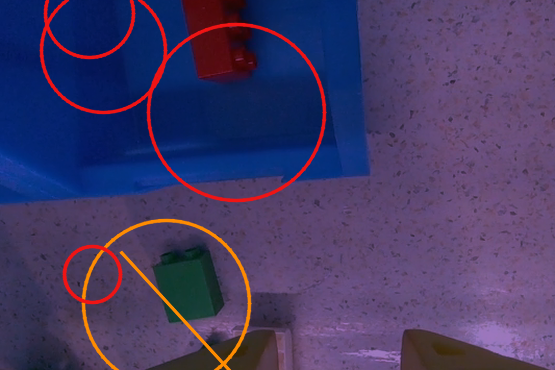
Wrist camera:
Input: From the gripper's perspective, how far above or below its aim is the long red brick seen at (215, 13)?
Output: You need 6.6 centimeters up.
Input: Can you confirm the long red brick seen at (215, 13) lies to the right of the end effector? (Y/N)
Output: N
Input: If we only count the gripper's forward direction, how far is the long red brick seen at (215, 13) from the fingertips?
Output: Something like 14.5 centimeters.
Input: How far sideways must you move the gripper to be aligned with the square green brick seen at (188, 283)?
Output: My estimate is 9.0 centimeters to the left.
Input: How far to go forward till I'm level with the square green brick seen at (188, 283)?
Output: Something like 12.9 centimeters.
